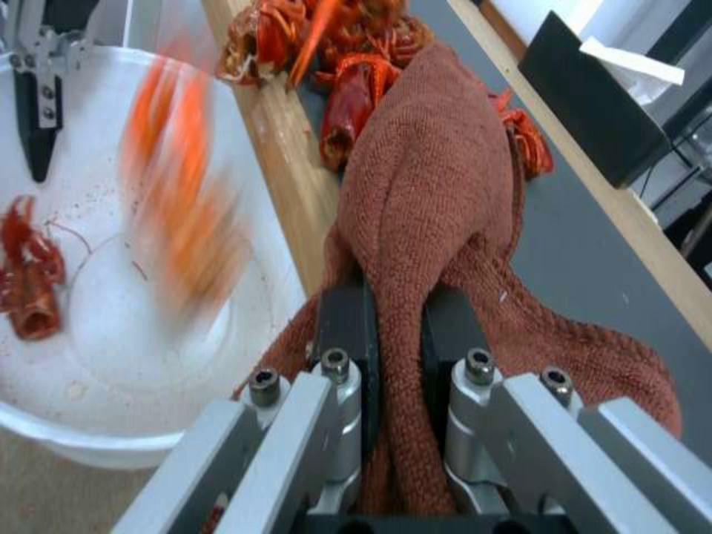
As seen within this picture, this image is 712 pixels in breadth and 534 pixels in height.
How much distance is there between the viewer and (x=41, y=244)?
249mm

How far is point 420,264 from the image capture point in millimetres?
109

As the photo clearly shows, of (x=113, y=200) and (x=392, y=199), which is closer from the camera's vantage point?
(x=392, y=199)

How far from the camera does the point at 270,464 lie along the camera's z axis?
0.062 meters

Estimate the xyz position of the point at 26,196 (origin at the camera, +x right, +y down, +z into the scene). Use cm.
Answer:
(-22.1, -3.8, 24.3)

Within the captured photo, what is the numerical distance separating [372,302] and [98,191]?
27.4 centimetres

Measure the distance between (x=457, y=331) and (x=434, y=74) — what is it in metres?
0.097

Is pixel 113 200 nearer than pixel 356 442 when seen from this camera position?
No

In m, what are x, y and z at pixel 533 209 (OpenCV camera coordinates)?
(0.150, -0.040, 0.309)

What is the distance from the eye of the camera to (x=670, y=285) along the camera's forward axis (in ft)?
1.521

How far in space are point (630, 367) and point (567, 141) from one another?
0.554 m

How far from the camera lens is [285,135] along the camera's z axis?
172mm

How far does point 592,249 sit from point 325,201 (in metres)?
0.300

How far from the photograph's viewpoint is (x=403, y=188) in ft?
0.394

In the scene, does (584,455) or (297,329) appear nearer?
(584,455)

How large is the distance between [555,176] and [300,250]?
1.140 ft

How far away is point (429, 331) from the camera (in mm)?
97

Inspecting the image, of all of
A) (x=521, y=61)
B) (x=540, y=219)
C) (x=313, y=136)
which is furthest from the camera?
(x=521, y=61)

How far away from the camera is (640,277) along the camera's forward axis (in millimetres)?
395

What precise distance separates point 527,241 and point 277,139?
0.194 meters

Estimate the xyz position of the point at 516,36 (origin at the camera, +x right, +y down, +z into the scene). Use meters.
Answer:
(0.323, -0.357, 0.733)

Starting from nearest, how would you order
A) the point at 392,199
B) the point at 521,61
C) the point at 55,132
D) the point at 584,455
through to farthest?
the point at 584,455, the point at 392,199, the point at 55,132, the point at 521,61

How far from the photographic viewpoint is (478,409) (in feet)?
0.260
